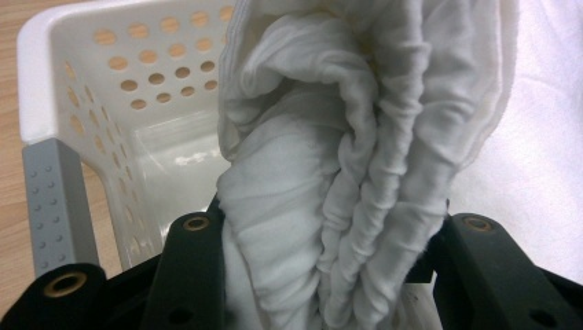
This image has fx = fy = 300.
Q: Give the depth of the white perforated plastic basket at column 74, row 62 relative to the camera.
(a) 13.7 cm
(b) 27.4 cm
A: a
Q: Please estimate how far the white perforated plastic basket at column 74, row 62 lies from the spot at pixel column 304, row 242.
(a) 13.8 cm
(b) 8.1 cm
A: a
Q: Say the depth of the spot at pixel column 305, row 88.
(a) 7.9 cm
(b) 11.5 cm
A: a
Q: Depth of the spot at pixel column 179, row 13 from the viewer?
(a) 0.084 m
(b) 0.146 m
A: b
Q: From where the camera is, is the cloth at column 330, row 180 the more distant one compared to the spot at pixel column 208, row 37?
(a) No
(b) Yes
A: a
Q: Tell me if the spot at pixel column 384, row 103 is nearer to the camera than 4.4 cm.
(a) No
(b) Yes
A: a
